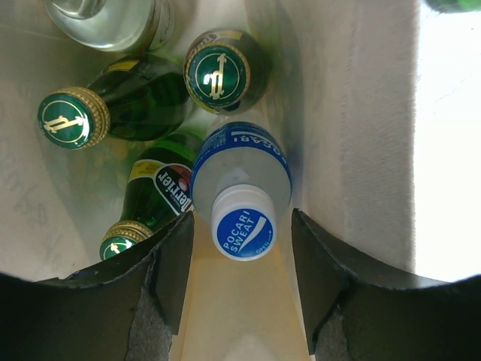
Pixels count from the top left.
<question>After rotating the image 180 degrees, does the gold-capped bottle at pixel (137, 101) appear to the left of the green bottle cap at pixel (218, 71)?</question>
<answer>no</answer>
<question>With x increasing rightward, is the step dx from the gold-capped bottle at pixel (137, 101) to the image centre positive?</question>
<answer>yes</answer>
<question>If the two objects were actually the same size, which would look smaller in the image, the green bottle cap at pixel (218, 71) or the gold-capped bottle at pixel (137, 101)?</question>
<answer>the gold-capped bottle</answer>
